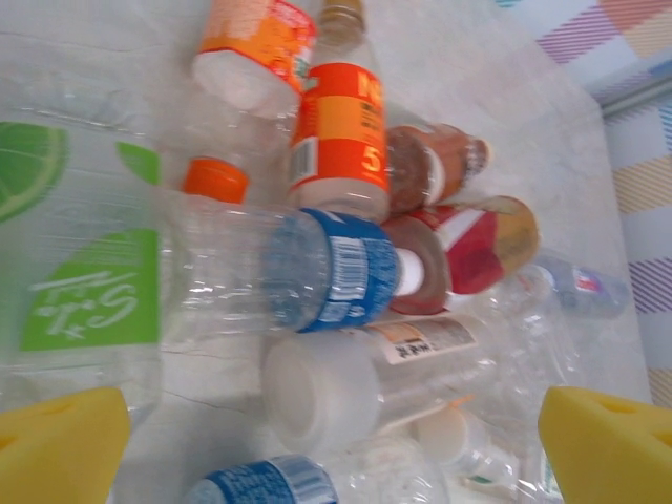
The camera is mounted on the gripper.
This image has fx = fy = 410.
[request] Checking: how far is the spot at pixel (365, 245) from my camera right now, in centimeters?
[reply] 20.6
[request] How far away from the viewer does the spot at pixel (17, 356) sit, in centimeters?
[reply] 11.8
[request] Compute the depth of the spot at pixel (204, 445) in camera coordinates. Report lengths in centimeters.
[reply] 19.8
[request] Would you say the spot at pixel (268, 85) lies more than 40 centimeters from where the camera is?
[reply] no
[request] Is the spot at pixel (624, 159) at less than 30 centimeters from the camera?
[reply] no
